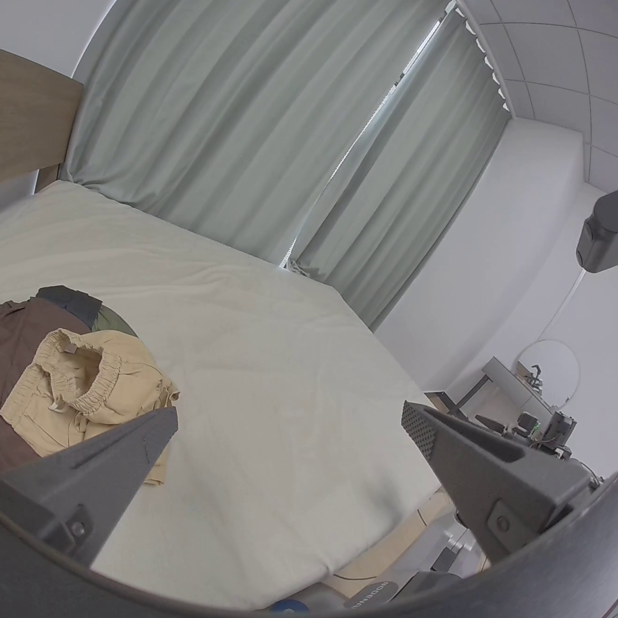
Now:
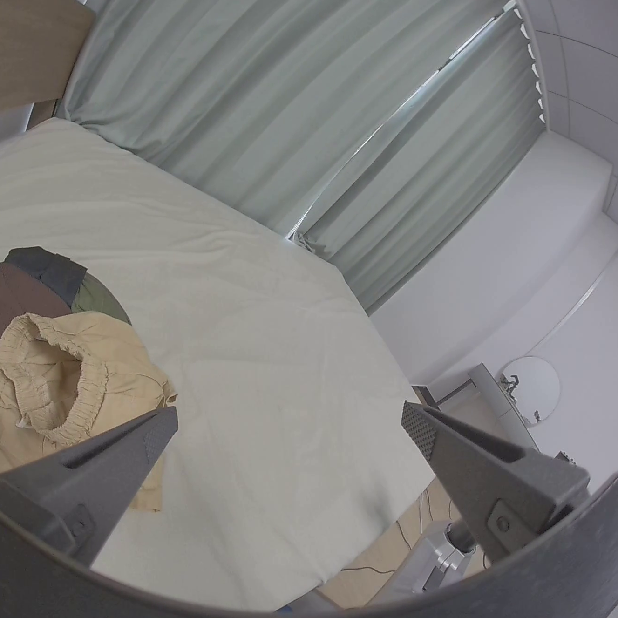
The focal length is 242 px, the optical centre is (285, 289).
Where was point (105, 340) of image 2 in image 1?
[119, 346]
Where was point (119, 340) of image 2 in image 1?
[130, 347]
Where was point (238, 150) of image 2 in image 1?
[224, 192]
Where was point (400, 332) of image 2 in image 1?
[407, 340]
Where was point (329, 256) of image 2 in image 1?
[323, 277]
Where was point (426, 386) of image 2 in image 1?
[444, 391]
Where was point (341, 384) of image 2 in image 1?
[339, 388]
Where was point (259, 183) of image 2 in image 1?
[247, 219]
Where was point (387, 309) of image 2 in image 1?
[391, 320]
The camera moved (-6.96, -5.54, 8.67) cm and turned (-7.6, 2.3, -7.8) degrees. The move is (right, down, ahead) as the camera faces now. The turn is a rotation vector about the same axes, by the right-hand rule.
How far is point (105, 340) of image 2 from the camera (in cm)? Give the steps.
Same point in image 1: (119, 346)
Lens distortion: too large to triangulate
Depth by eye ~ 26.4 cm
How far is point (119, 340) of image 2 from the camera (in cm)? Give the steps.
Same point in image 1: (130, 347)
Lens distortion: too large to triangulate
Depth by eye ~ 28.3 cm
